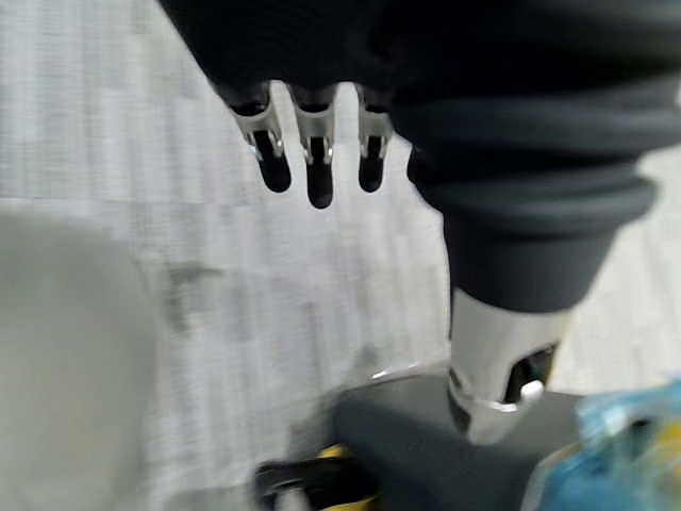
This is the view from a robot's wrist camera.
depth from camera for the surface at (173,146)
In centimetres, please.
51.3 centimetres
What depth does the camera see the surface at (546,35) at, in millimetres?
76 millimetres
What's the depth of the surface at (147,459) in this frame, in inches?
16.9 inches
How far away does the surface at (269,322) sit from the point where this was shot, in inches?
21.3 inches
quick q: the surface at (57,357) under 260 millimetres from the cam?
nope
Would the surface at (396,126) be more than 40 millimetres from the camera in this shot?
yep
